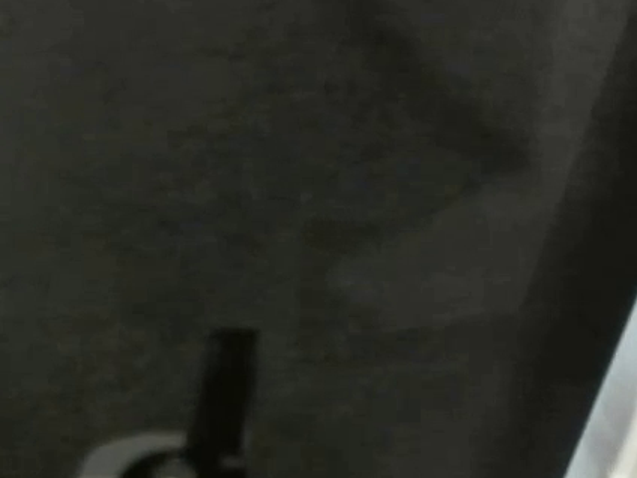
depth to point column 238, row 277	8 inches
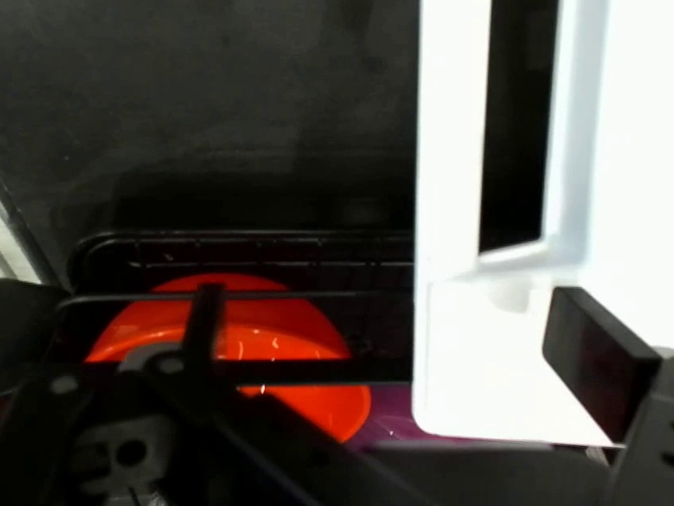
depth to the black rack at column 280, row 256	10 inches
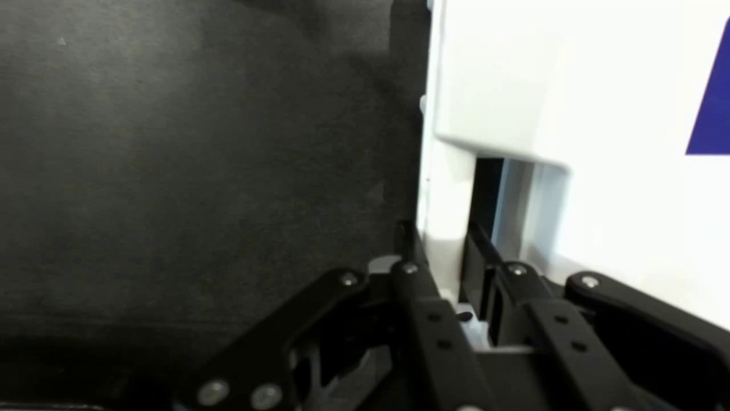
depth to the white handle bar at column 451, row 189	6 inches
